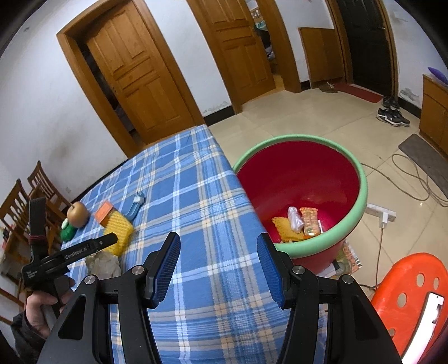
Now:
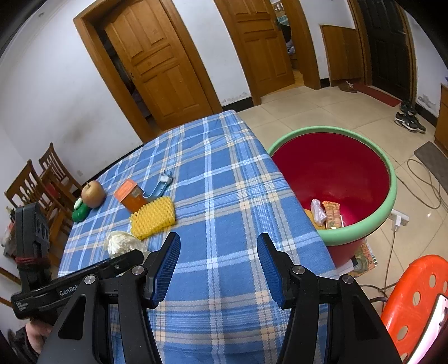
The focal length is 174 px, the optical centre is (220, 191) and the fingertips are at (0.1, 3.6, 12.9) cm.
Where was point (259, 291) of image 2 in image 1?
[217, 304]
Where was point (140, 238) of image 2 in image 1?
[117, 257]
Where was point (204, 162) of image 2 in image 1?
[173, 181]
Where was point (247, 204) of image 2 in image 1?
[208, 222]
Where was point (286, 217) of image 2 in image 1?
[243, 233]
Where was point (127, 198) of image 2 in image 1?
[105, 219]
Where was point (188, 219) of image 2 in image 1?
[158, 238]
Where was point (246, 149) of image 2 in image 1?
[212, 166]
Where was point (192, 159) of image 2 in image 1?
[163, 178]
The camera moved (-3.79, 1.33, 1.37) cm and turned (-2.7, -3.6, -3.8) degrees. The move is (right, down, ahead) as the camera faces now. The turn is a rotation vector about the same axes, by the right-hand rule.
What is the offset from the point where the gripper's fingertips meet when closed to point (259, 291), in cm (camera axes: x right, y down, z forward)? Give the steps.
In image 1: (217, 304)
Lens distortion: too large to triangulate
Depth by eye ≈ 14.3 cm
Right of the camera ≈ 3.7 cm
Down from the camera ≈ 9.6 cm
From the fingertips = (right, down, depth) - fingertips = (3.7, 9.6, 14.3) - (0.1, 3.6, 12.9) = (3.6, 6.0, 1.4) cm
Would the fingertips close on that exact spot? no
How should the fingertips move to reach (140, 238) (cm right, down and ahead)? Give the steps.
In image 1: (117, 257)
Lens distortion: too large to triangulate
Depth by eye ≈ 23.4 cm
Right of the camera ≈ -12.0 cm
Down from the camera ≈ 7.0 cm
From the fingertips = (right, down, depth) - fingertips = (-12.0, 7.0, 23.4) - (0.1, 3.6, 12.9) = (-12.1, 3.4, 10.5) cm
Would the fingertips close on that exact spot? no
